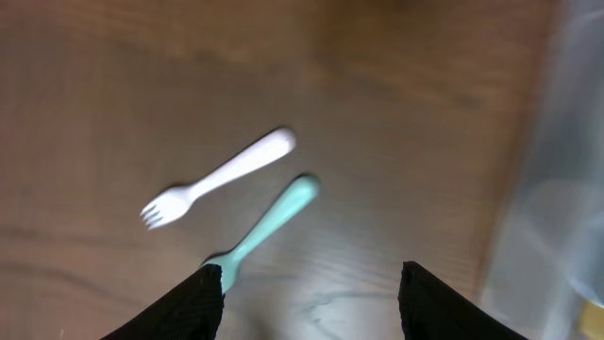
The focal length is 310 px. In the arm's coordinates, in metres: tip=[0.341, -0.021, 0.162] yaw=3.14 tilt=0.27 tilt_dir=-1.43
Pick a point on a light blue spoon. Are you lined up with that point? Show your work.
Light blue spoon: at (300, 192)
Spot straight below the gripper: (311, 172)
Gap right in the picture ≈ -0.009 m
Gap up in the picture ≈ -0.017 m
Picture right, in the arm's axes = (cos(yaw), sin(yaw)) = (cos(3.14), sin(3.14)) = (-1.000, 0.002)
Picture up, in the arm's axes = (-sin(yaw), cos(yaw)) = (-0.002, -1.000)
Move = gap right * picture right + gap up * picture up = -0.009 * (-1.000, 0.002) + (-0.017) * (-0.002, -1.000) = (0.009, 0.017) m
Target = tip + move = (0.341, -0.021) + (0.009, 0.017) = (0.350, -0.004) m
Length of the move = sqrt(0.009^2 + 0.017^2) = 0.019 m
Lined up (within 0.02 m)? 0.019 < 0.02, so yes
